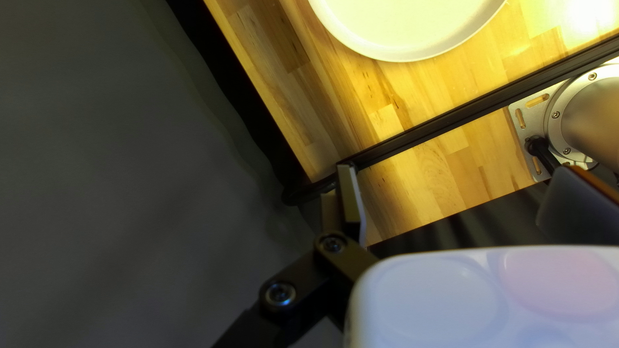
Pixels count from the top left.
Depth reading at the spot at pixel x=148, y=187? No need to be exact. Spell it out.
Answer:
thirty-seven centimetres
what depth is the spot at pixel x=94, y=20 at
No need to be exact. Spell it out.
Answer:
thirty-nine centimetres
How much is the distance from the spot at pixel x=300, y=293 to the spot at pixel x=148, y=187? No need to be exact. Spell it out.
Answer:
thirty-two centimetres
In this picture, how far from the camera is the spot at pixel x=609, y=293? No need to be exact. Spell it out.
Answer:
seven centimetres
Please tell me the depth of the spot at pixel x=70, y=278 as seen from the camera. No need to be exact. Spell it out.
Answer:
twenty-six centimetres
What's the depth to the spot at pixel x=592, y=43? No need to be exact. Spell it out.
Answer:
forty-one centimetres
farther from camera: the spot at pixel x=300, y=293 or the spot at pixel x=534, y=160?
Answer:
the spot at pixel x=534, y=160
